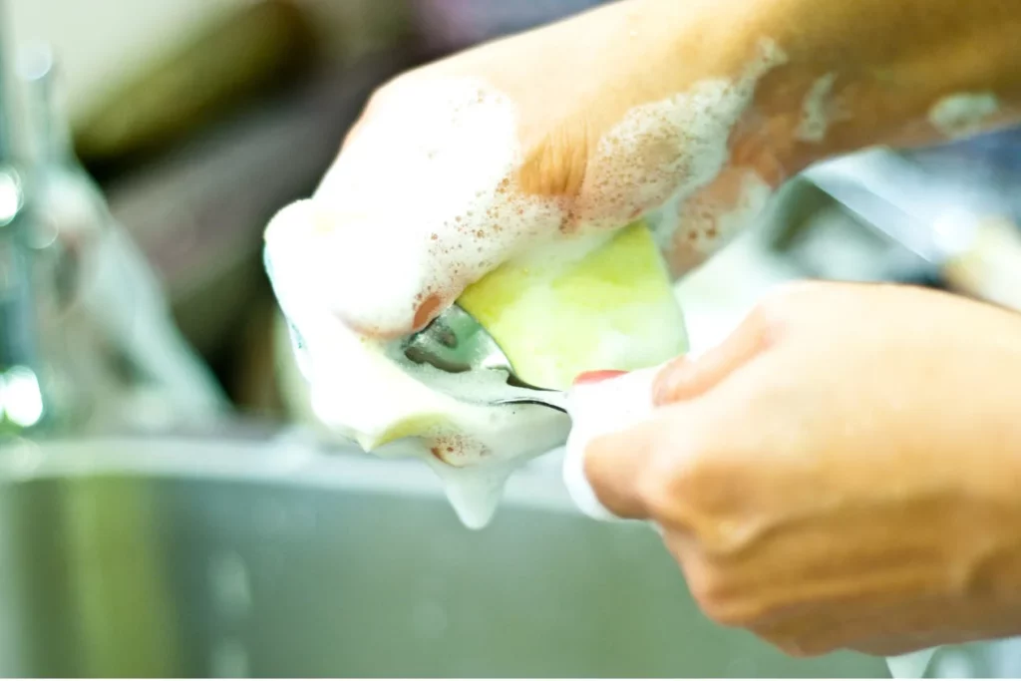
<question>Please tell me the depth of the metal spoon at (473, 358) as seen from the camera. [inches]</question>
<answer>17.6 inches from the camera.</answer>
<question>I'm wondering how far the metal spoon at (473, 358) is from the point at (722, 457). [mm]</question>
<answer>I get 104 millimeters.</answer>
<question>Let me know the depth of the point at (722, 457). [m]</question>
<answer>Depth: 0.369 meters.</answer>
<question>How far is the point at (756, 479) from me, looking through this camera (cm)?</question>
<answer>Depth: 36.8 centimeters.</answer>
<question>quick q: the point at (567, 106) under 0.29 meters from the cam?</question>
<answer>no</answer>
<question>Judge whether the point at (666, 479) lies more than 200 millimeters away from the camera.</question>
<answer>yes</answer>
